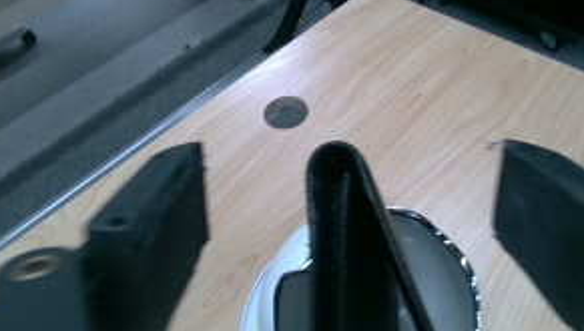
In this picture, how far from the camera is point (287, 89)? Measure in m. Round it. Number only.
0.5
In this picture, how far from the camera is point (167, 43)? Measure in m. Round it. Number only.
1.6
In this picture, how far from the camera is point (213, 175)? Measure in m. Round it. Number only.
0.4
In this picture, how far from the camera is point (410, 87)? Measure in m. Round it. Number only.
0.5
In this picture, how far from the camera is point (111, 57)? Measure in m. Round it. Number only.
1.6
In this picture, how far from the camera is point (31, 181)? Measure in m. Round it. Number only.
1.3
Camera distance of point (165, 79)? Measure in m. Round it. Number only.
1.5
Judging from the image, how far is point (410, 87) from point (167, 43)? Measure in m. Round it. Number only.
1.3
